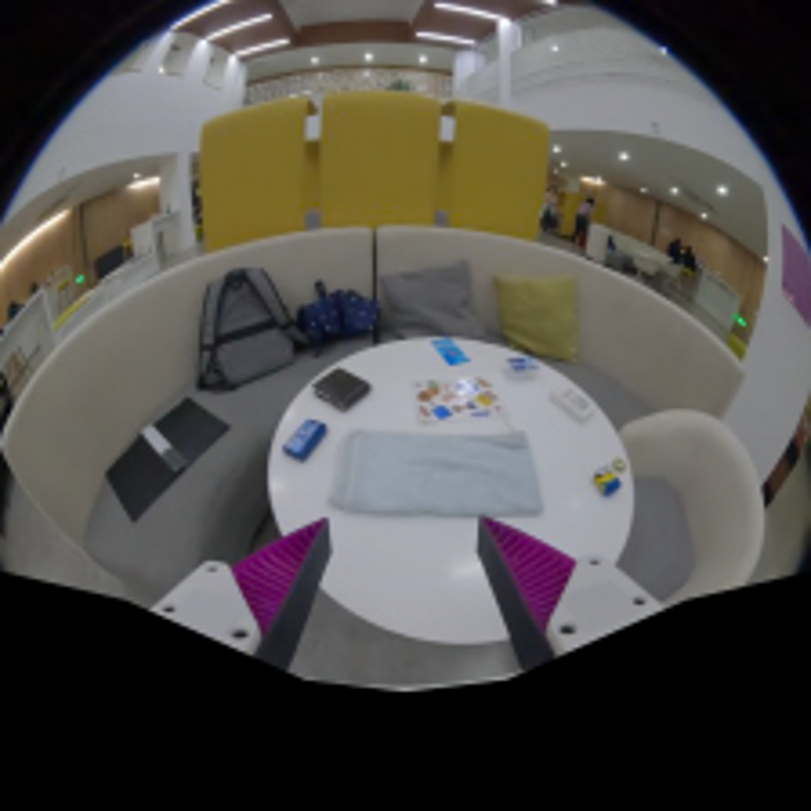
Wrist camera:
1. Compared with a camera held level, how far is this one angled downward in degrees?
About 43°
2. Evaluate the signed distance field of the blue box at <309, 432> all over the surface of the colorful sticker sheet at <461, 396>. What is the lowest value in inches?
About 8 in
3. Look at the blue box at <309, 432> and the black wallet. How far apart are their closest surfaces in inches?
About 3 in
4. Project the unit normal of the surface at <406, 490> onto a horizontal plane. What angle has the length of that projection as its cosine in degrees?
About 89°
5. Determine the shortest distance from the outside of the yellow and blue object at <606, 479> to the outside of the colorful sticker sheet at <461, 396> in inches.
About 11 in
